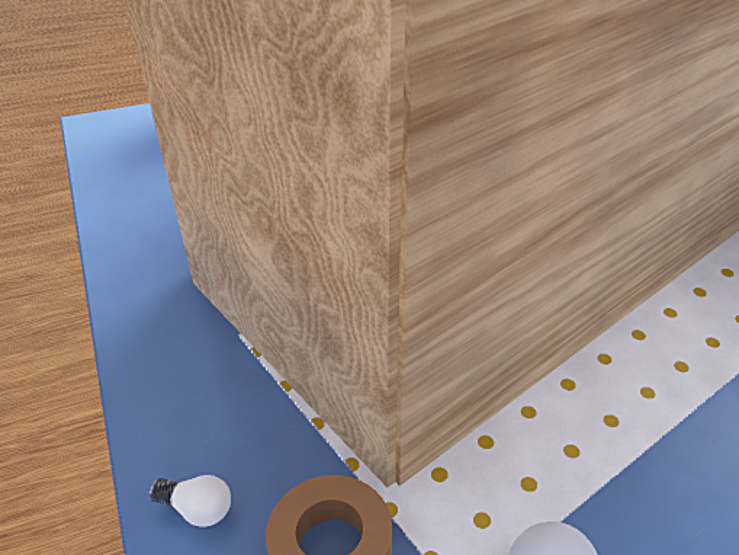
- In this image, which is closer: the spot at pixel (x=112, y=71) or the spot at pixel (x=715, y=259)?
- The spot at pixel (x=715, y=259).
- Looking at this photo, is the spot at pixel (x=145, y=390) or the spot at pixel (x=665, y=544) farther from where the picture was taken?
- The spot at pixel (x=145, y=390).
- Is the separation between the spot at pixel (x=562, y=494) and the camera under 30 inches?
- Yes.
- Kindly provide the distance between the spot at pixel (x=145, y=390) and the spot at pixel (x=463, y=470). (in inches)
- 7.5 inches.
